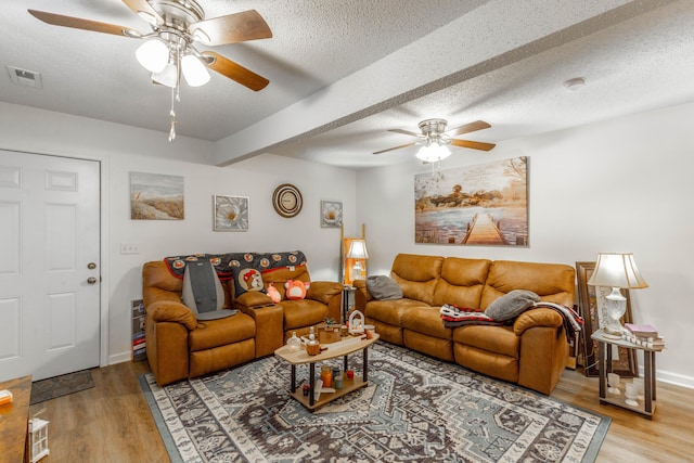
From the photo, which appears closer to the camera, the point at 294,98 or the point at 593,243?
the point at 294,98

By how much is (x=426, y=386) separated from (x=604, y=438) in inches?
46.0

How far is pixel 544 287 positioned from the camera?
3127 millimetres

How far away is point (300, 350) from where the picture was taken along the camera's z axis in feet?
7.93

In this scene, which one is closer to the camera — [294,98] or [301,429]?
[301,429]

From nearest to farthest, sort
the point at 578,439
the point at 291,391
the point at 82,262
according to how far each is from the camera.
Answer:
the point at 578,439
the point at 291,391
the point at 82,262

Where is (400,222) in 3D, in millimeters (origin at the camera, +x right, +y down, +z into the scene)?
(825, -133, 4812)

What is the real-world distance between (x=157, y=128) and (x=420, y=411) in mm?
3679

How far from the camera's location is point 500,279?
11.3ft

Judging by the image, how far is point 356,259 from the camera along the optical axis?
4.97m

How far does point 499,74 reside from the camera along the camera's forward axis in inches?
83.2

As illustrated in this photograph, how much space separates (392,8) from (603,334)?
282 centimetres

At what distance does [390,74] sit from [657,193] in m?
2.74

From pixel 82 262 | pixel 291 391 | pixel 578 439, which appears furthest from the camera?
pixel 82 262

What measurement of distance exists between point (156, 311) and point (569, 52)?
346 centimetres

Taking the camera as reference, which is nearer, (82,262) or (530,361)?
(530,361)

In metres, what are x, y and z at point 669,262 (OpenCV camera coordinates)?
(2.84, 0.28, 2.75)

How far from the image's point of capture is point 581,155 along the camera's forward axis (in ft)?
10.5

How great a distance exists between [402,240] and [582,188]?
230 cm

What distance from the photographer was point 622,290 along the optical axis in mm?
2916

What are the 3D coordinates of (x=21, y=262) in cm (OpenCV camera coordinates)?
(-287, 28, 276)

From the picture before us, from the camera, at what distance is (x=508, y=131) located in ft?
11.0

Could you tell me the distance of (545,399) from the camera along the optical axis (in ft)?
8.04
